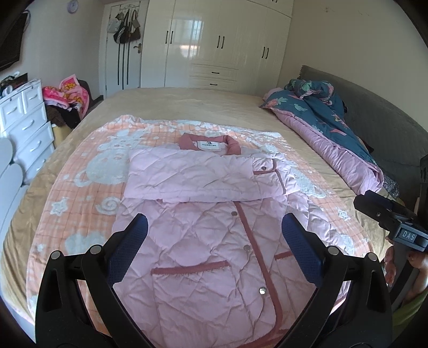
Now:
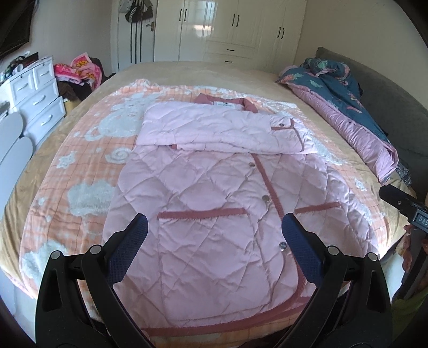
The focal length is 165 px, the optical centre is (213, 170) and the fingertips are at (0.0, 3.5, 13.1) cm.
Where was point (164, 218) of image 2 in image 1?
[157, 273]
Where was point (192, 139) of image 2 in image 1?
[177, 194]
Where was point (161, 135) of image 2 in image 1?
[147, 190]
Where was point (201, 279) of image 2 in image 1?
[192, 322]
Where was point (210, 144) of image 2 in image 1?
[194, 197]
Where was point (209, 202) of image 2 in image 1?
[195, 257]
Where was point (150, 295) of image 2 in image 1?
[152, 335]
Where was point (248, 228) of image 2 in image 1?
[230, 279]
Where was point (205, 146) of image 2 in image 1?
[189, 198]
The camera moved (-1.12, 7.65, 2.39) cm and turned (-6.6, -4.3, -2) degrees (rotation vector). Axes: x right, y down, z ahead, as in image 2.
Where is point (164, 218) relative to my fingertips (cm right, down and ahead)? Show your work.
In image 1: (157, 273)
Lens distortion: too large to triangulate
Depth by eye: about 23.7 cm
Right of the camera: about -7.6 cm
Down from the camera: about 7.3 cm
Offset = (right, down, depth) - fingertips = (-7.6, 7.3, 23.7) - (0.0, 3.5, 13.1) = (-7.6, 3.8, 10.6) cm
Between the fingers? no
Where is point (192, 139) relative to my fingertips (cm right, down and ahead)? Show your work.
In image 1: (177, 194)
Lens distortion: small
Without the rotation = (177, 194) rotated by (6.6, 4.3, 2) degrees = (190, 174)
Disparity in y = 174 - 139 = 35 px
Pixels from centre = 174 - 170 = 4 px
Depth = (focal length * move down - pixels from centre * move ahead) / disparity = (165 * 7.65 - 4 * 2.39) / 35 = (1262.25 - 9.56) / 35 = 1252.69 / 35 = 35.8 cm
Right of the camera: about -4.7 cm
Down from the camera: about -6.9 cm
Offset = (right, down, depth) - fingertips = (-4.7, -6.9, 35.8) - (0.0, 3.5, 13.1) = (-4.7, -10.4, 22.7) cm
Between the fingers? no
